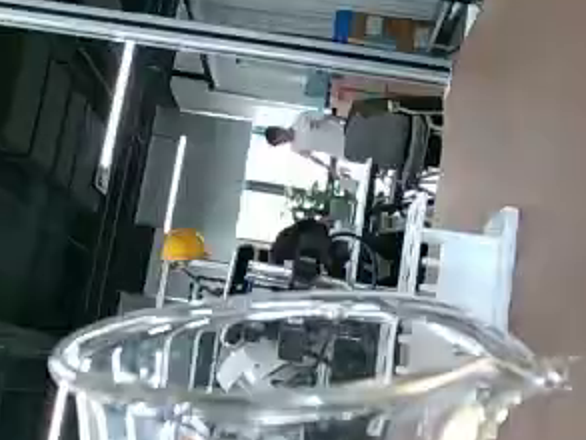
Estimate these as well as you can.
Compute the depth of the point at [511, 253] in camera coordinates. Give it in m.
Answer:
Maybe 0.719 metres.
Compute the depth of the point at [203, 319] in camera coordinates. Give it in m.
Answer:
Maybe 0.145 metres.
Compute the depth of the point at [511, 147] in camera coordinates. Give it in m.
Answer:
Maybe 0.792 metres.
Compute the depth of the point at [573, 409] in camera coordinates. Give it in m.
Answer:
Maybe 0.503 metres.
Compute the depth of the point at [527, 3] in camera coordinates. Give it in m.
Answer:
Maybe 0.812 metres.
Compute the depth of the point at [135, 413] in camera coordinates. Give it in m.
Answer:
Maybe 0.098 metres.
